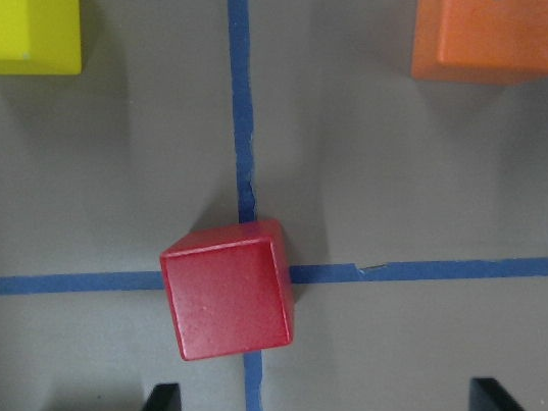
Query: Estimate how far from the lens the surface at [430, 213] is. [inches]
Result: 9 in or so.
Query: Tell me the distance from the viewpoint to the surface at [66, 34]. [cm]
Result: I'd say 22 cm.
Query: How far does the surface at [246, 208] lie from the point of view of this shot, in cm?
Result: Roughly 24 cm.
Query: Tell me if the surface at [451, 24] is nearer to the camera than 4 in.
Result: no
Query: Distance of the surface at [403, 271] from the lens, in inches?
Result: 10 in.
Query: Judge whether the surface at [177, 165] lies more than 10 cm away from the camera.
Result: yes
